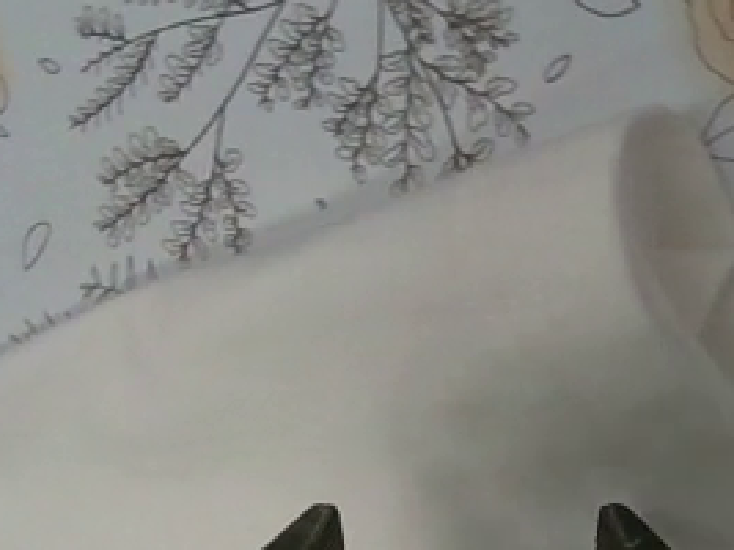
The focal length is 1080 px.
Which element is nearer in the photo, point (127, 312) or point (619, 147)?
point (619, 147)

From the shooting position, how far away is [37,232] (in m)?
0.214

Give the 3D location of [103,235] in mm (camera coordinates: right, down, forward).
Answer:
(-48, -7, 205)

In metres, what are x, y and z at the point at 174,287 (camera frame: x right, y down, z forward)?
(-0.032, 0.002, 0.190)

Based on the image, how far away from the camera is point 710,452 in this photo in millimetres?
141

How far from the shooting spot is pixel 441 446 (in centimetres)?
16.3

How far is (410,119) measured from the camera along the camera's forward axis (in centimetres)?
16.8

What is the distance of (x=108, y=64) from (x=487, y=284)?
8.6 cm

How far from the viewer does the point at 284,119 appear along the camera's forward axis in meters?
0.180

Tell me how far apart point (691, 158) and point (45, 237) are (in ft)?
0.410

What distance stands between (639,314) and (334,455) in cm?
6.0

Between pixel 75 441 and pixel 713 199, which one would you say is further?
pixel 75 441

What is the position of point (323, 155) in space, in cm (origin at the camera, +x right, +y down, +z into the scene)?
(-0.7, -1.9, 17.7)

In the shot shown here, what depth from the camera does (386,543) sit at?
174mm

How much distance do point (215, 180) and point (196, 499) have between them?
0.186 ft

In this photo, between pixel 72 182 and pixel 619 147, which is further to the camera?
pixel 72 182

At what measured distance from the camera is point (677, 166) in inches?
5.70

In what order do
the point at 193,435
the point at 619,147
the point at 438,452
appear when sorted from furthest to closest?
the point at 193,435 → the point at 438,452 → the point at 619,147

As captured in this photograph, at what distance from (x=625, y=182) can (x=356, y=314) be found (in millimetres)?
47

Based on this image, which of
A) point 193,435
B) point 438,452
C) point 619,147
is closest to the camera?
point 619,147

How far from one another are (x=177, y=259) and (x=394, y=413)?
0.054 metres

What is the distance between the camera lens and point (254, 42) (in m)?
0.181

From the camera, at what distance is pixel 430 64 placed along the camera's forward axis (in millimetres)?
165
